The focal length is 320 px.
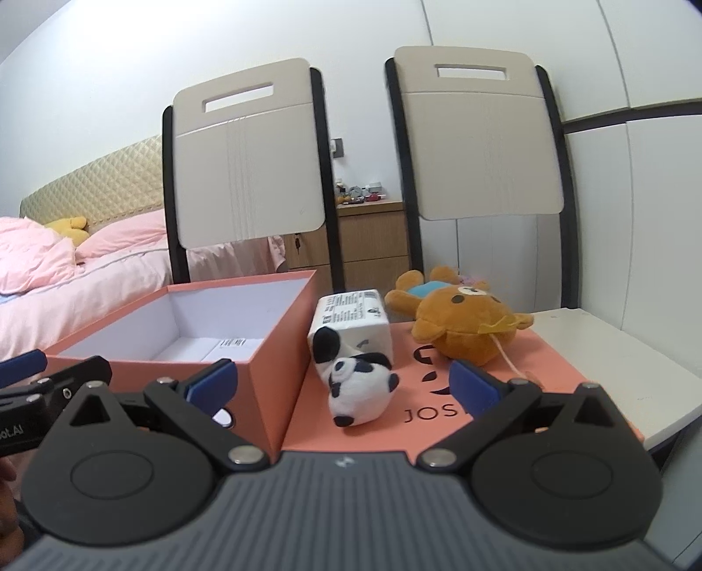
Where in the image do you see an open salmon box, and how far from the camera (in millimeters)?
[272, 351], 272 millimeters

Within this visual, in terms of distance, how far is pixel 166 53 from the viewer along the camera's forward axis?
47.26 inches

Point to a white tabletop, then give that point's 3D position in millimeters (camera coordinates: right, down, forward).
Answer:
[614, 351], at (390, 97, 339)

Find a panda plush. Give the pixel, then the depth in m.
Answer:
[360, 387], 0.249 m

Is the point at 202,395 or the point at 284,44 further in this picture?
the point at 284,44

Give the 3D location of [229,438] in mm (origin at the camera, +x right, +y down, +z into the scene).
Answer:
(-24, 33, 61)

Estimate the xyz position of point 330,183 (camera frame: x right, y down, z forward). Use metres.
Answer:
(-0.019, -0.168, 0.533)

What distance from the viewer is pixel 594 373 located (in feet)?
1.017

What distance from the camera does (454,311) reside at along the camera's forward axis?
0.320m

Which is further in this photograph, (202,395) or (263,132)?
(263,132)

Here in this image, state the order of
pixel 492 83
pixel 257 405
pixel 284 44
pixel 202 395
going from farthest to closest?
1. pixel 284 44
2. pixel 492 83
3. pixel 257 405
4. pixel 202 395

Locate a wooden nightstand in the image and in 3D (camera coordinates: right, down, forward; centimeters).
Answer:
[373,237], at (9.7, -14.1, 99.6)

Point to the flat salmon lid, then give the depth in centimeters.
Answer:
(553,377), 27.7 centimeters

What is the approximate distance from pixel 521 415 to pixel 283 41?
5.376ft

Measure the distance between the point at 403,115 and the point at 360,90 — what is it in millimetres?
938

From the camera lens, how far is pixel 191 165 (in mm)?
552

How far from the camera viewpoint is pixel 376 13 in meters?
1.139

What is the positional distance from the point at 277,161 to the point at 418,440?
1.593ft

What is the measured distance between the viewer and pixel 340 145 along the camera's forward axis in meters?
1.313

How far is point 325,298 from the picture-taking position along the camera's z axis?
442mm

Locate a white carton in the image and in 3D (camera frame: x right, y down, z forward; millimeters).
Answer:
[355,316], at (15, 37, 359)

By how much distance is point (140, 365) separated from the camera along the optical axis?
0.234m

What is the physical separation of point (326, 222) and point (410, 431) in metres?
0.382
